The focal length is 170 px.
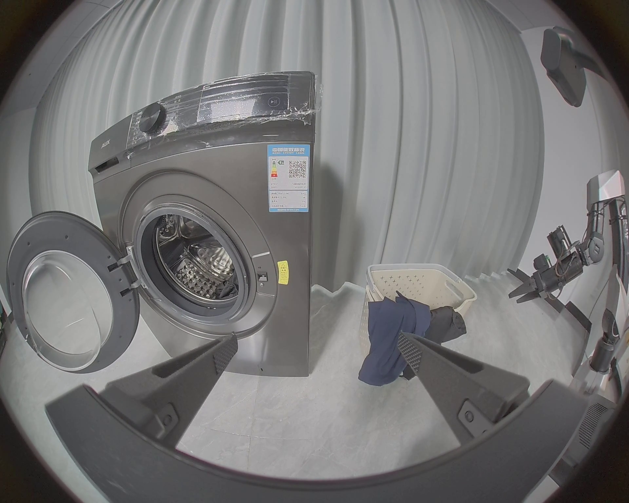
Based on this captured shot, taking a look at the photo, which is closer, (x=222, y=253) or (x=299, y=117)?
(x=299, y=117)

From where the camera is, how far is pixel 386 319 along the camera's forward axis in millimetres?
414

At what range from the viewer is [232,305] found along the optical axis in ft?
1.430

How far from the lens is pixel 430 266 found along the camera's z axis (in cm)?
64.3

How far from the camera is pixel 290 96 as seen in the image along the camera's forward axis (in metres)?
0.197

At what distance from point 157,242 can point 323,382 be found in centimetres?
71.3

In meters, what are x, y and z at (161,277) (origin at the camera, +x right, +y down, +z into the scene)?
(-0.443, 0.075, 0.386)

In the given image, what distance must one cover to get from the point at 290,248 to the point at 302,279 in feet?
0.237

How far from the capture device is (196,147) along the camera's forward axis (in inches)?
8.69

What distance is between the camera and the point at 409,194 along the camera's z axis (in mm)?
805

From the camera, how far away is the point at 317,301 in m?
0.946

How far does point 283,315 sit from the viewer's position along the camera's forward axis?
1.255 feet

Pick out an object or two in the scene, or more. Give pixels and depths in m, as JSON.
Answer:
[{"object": "drum", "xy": [197, 262], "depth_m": 0.646}]

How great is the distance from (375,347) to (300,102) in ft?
1.974

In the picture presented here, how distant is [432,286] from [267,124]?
0.822 metres

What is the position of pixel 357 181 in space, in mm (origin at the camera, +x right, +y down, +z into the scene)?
(216, -350, 810)

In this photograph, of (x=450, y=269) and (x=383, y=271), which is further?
(x=450, y=269)

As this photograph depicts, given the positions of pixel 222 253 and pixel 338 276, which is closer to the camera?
pixel 222 253
